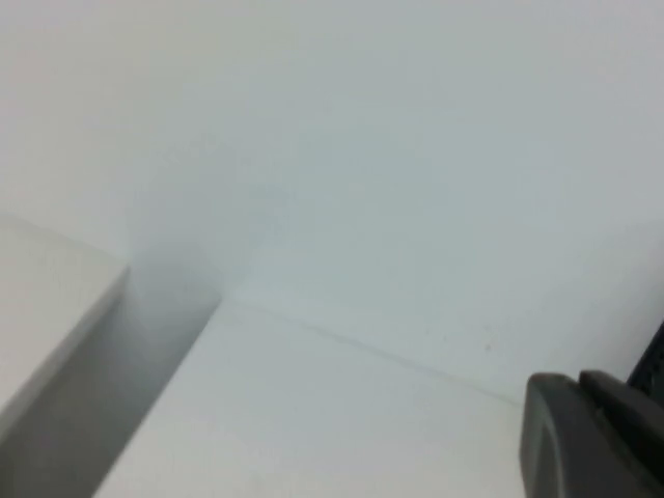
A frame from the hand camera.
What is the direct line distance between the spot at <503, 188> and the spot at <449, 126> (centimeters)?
7.2 centimeters
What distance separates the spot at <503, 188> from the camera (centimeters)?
53.8 centimeters
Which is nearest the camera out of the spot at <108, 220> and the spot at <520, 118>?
the spot at <520, 118>
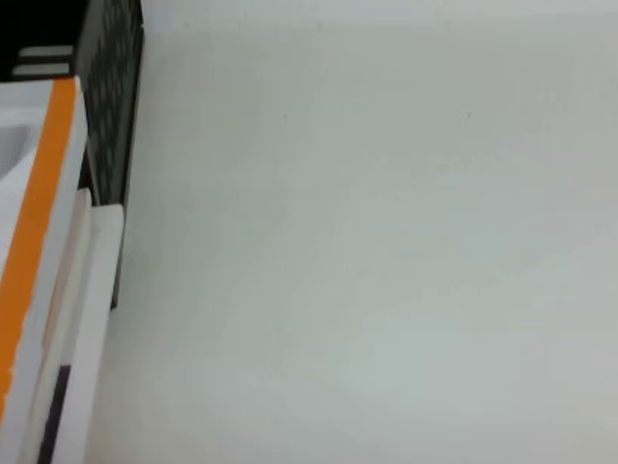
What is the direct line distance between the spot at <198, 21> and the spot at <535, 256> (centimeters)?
26.8 centimeters
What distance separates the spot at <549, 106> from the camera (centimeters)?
49.8 centimeters
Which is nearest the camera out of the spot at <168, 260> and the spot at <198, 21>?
the spot at <168, 260>
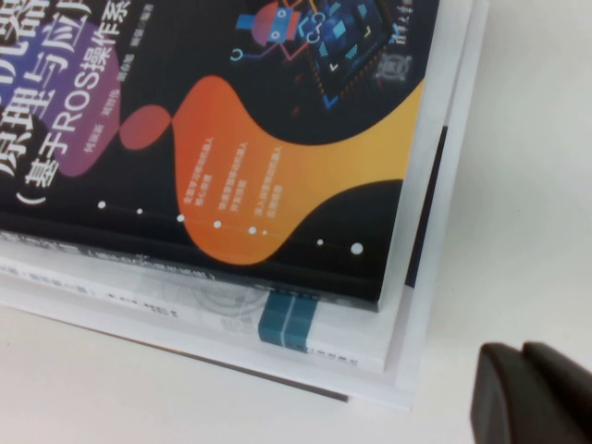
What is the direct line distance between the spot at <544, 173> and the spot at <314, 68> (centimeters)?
15.1 centimeters
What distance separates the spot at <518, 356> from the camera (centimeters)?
10.7 centimeters
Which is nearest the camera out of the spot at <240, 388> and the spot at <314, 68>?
the spot at <314, 68>
